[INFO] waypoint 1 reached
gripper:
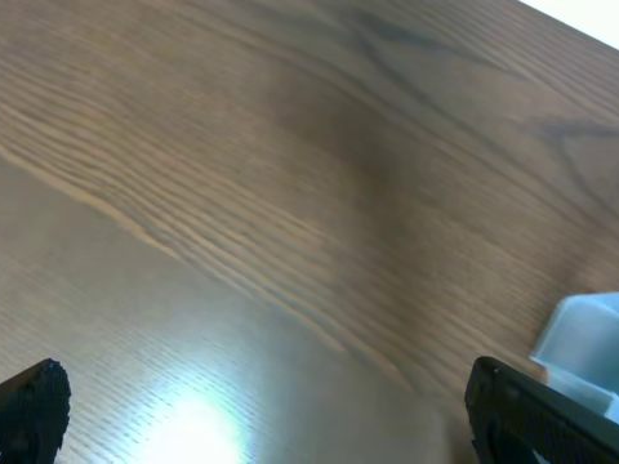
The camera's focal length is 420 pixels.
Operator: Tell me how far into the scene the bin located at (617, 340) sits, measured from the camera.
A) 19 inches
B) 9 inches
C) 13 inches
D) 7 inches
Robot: C
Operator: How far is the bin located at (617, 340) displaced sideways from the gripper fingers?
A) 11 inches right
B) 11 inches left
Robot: A
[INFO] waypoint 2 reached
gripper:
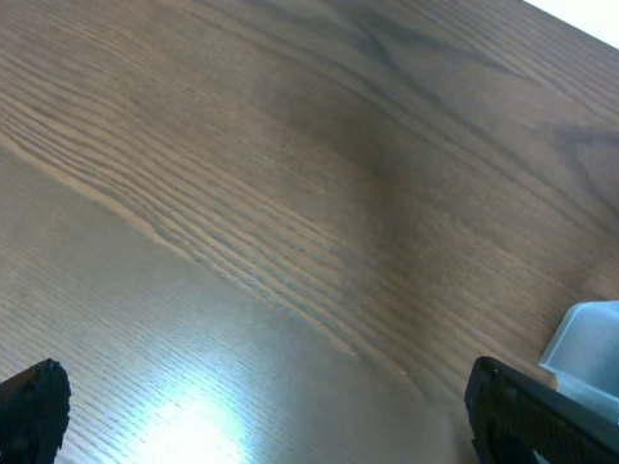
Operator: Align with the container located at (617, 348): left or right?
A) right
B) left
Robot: A
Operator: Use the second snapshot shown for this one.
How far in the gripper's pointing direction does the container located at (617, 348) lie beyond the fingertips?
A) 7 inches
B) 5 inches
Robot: A
